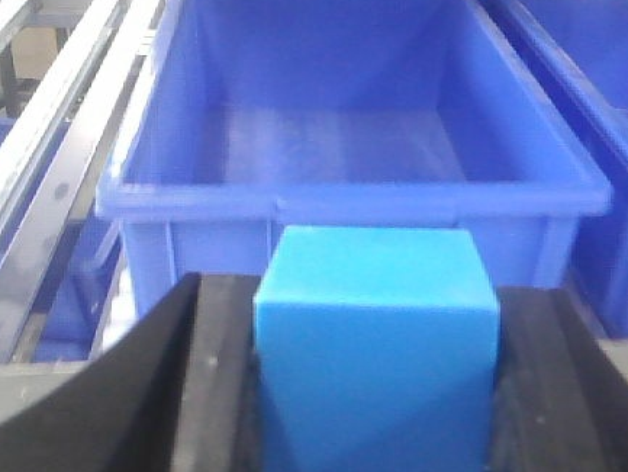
- From where this photo was taken, how far away is the blue block at (376, 342)?
A) 99 mm
B) 181 mm
- A
- How far is the spot at pixel (401, 310) from where the picture was taken?
A) 48 mm
B) 12 mm
C) 97 mm
D) 24 mm
- C
- Report the depth value at the spot at pixel (115, 84).
A) 548 mm
B) 918 mm
- B
- is the spot at pixel (528, 315) further away than 44 mm from cam
A) No
B) Yes
- B
- How far away does the spot at pixel (383, 145) sit from the point where this was shot?
A) 295 mm
B) 870 mm
C) 423 mm
D) 607 mm
- B
